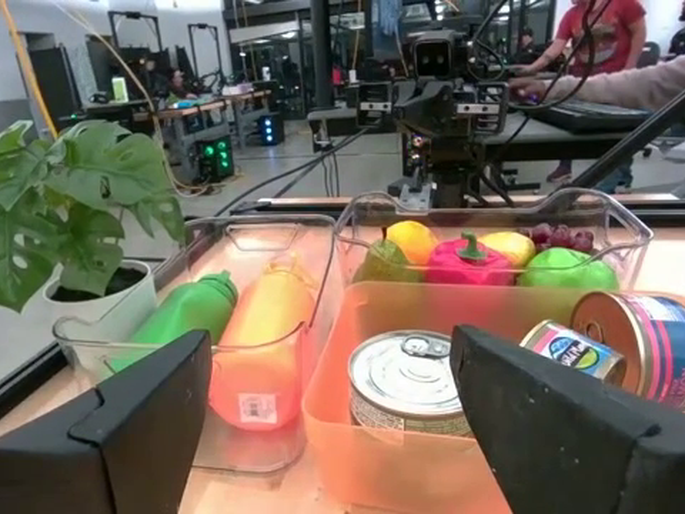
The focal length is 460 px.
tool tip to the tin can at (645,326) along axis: 157 mm
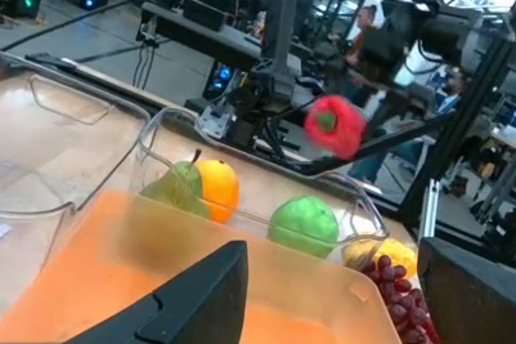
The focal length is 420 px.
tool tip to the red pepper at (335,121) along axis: 381 mm
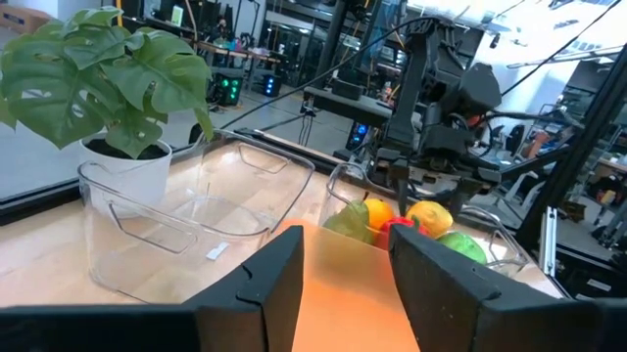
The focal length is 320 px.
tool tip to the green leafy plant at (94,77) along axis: 194 mm
